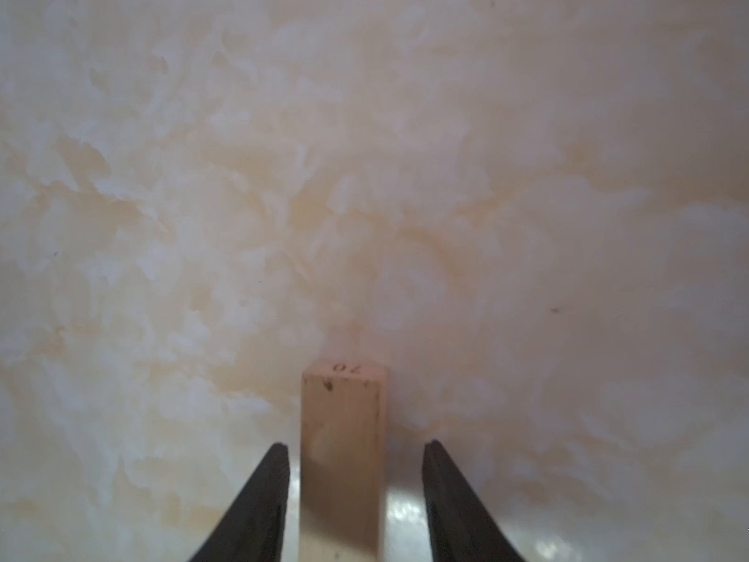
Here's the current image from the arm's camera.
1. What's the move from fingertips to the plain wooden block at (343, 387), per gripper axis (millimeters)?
Left by 3 millimeters / up by 22 millimeters / forward by 6 millimeters
